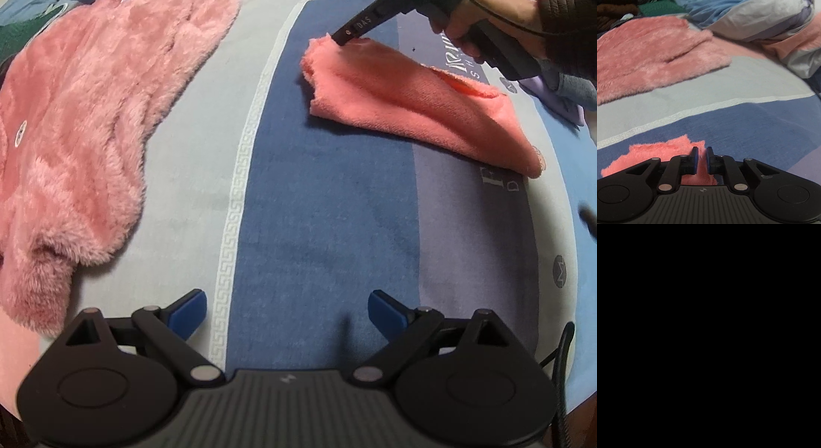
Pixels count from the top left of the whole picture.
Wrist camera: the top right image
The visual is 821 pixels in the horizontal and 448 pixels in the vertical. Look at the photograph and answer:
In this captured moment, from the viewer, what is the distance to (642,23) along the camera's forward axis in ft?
1.072

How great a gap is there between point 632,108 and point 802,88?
1.515 ft

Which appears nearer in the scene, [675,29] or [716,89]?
[716,89]

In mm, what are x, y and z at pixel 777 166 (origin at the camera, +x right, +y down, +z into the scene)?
(113, 86, 175)

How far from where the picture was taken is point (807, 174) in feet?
0.554

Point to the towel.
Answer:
(655, 155)

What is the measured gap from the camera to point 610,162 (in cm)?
13.9

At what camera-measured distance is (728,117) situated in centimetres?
21.4

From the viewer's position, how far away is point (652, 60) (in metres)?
0.235

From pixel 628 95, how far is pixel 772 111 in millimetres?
286

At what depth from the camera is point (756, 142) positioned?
195 mm

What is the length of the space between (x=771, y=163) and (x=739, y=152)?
59 mm

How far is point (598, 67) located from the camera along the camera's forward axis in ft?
0.626

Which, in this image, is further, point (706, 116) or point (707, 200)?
point (706, 116)

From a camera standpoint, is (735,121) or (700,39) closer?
(735,121)

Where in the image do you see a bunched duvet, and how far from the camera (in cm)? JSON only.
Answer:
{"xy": [781, 31], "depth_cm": 29.8}

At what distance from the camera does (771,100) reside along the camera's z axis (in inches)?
10.23

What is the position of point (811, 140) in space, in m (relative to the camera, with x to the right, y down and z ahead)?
(0.231, 0.060, 0.217)

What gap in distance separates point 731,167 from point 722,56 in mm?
270
